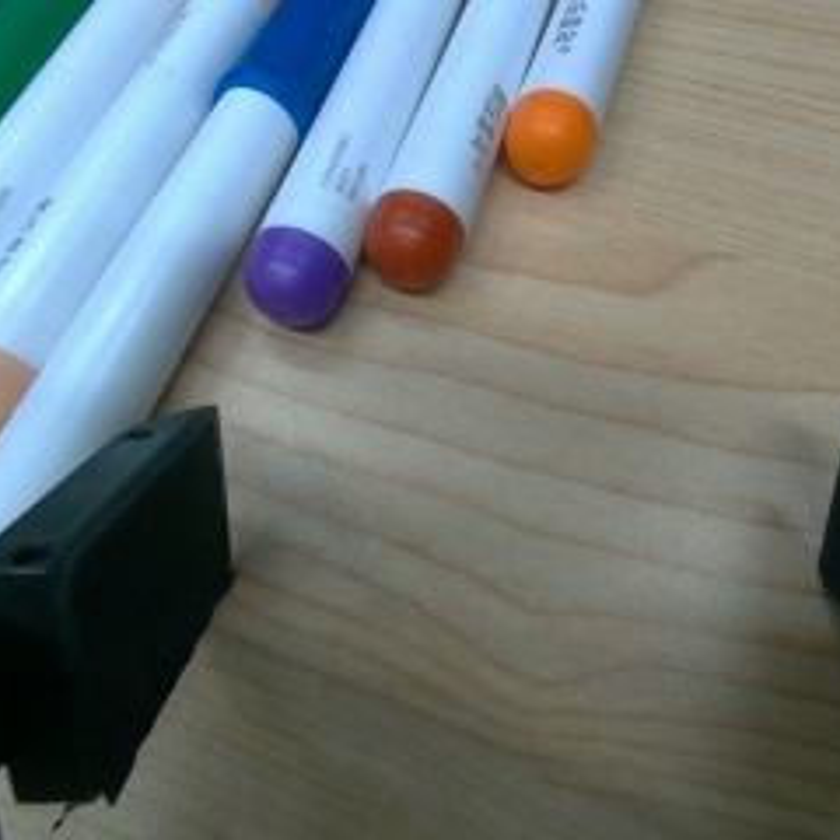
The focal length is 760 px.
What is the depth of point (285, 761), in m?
0.091
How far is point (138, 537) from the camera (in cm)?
6.9
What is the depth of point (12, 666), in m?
0.060
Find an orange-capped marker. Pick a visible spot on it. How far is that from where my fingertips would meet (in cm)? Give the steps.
Where the fingertips would meet: at (510, 463), depth: about 11.2 cm
Orange-capped marker: at (558, 117), depth: about 12.2 cm
Forward = object depth - fingertip depth = 12.2 - 11.2 = 1.0 cm
Right of the fingertips: about 0.9 cm
Down from the fingertips: about -5.5 cm
Distance = sqrt(forward^2 + right^2 + down^2) = sqrt(1.0^2 + 0.9^2 + (-5.5)^2) = 5.7 cm
